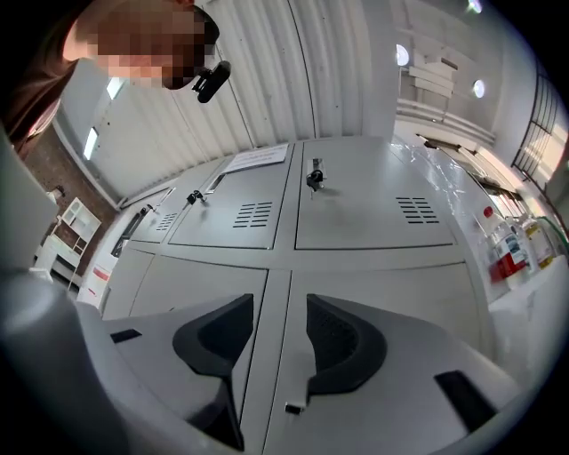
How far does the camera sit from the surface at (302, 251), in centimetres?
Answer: Approximately 18.1 cm
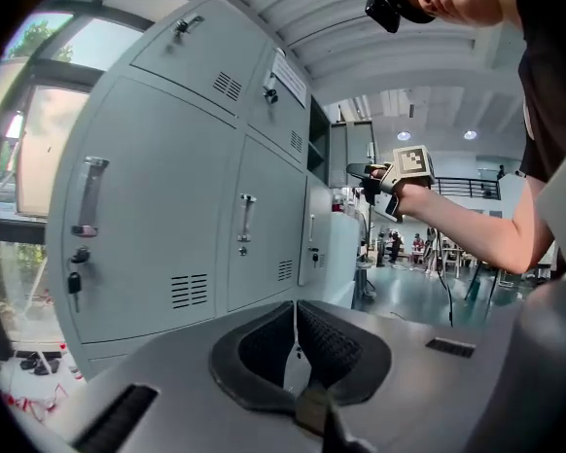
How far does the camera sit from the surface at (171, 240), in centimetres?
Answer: Approximately 21.6 cm
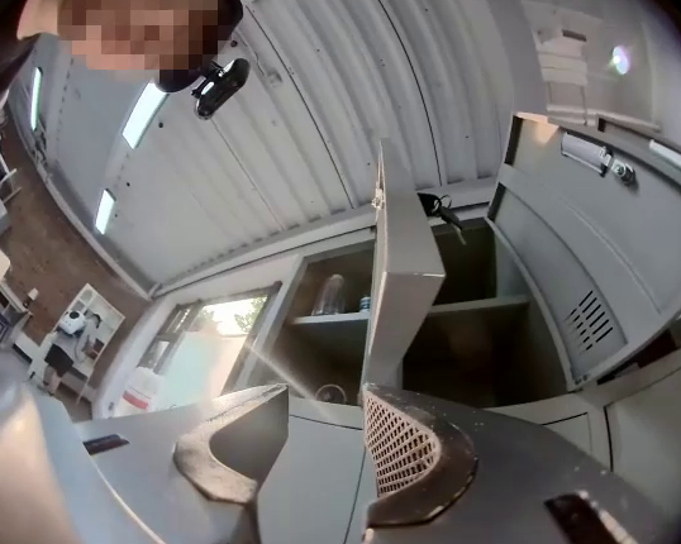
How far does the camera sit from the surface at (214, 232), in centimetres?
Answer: Approximately 195.0 cm
